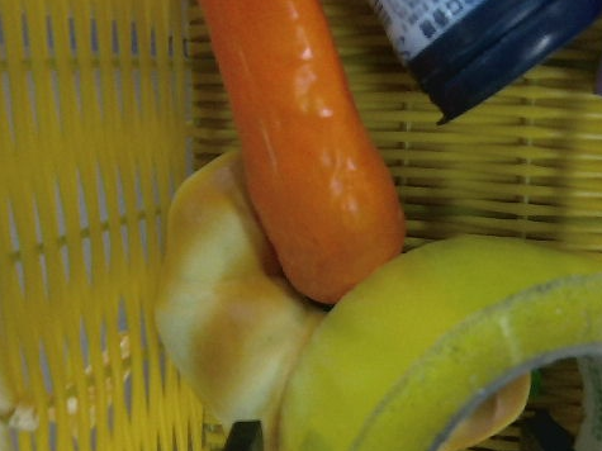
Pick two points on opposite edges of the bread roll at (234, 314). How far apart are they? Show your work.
Actual size ~ 4.1 cm
Endpoints: (167, 351), (288, 285)
Size in pixels = sqrt((288 - 167)**2 + (351 - 285)**2) = 138 px
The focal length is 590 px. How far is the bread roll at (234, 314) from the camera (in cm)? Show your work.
Depth = focal length * actual size / size in pixels = 590 * 4.1 / 138 = 17.5 cm
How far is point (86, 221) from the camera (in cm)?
16.2
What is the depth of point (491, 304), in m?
0.112
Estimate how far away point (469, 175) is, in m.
0.175
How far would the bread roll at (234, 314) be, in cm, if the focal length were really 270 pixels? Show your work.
Depth = focal length * actual size / size in pixels = 270 * 4.1 / 138 = 8.0 cm
